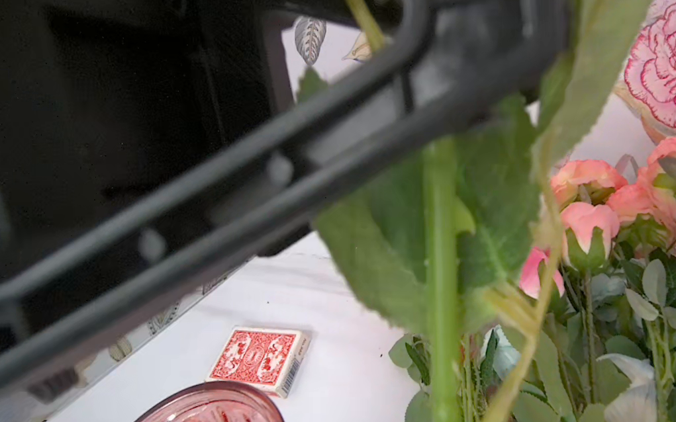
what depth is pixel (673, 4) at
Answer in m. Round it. 0.35
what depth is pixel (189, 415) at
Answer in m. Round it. 0.22
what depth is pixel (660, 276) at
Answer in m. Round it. 0.31
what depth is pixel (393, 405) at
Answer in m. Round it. 0.41
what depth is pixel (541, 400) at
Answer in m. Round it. 0.28
